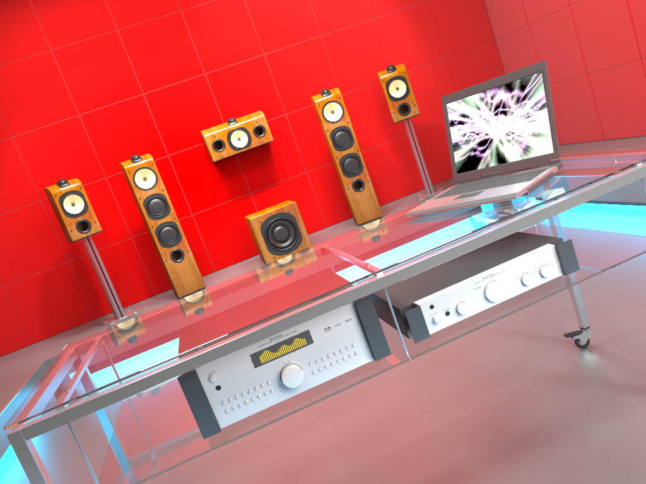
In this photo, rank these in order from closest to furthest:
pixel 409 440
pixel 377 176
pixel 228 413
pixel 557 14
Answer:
pixel 228 413 < pixel 409 440 < pixel 557 14 < pixel 377 176

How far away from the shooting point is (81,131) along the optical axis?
4234mm

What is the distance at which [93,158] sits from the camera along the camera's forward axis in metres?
4.27

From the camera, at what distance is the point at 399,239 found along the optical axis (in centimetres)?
137

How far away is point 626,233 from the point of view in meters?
2.87

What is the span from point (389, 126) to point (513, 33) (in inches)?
50.3

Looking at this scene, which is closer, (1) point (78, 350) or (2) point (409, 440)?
(1) point (78, 350)

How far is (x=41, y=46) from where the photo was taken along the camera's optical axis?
4114 millimetres

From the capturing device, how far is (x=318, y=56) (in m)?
4.59

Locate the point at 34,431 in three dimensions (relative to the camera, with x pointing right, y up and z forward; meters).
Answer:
(-0.53, -0.35, 1.04)

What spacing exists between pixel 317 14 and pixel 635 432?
13.1 feet

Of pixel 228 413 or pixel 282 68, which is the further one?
pixel 282 68

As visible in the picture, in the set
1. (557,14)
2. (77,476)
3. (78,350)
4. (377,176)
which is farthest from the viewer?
(377,176)

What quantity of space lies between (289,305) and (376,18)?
4.09m

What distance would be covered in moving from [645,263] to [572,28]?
2.31m

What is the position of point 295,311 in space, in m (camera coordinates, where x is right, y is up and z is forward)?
(-0.06, -0.14, 1.14)

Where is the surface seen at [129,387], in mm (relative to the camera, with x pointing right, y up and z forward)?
(-369, -279, 1068)

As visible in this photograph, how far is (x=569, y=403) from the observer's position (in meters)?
1.67

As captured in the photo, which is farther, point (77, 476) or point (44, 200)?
point (44, 200)

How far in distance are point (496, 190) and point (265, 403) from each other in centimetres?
78

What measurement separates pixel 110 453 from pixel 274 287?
20.9 inches

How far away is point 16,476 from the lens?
2607mm

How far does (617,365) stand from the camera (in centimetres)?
177
